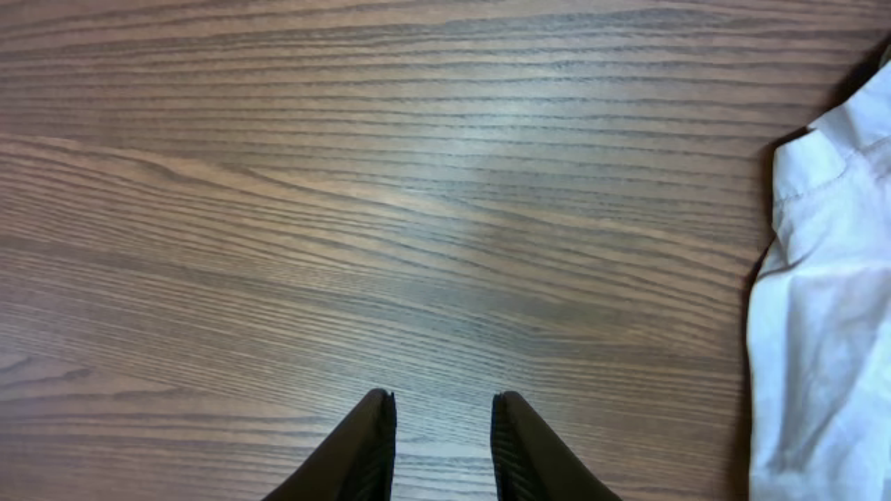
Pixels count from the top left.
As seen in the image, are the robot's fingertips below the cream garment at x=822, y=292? yes
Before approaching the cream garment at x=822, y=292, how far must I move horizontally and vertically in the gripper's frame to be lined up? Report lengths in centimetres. right: 20.5, then down: 5.1
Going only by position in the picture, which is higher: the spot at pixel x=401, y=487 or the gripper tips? the gripper tips
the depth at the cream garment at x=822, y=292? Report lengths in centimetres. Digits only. 24.1
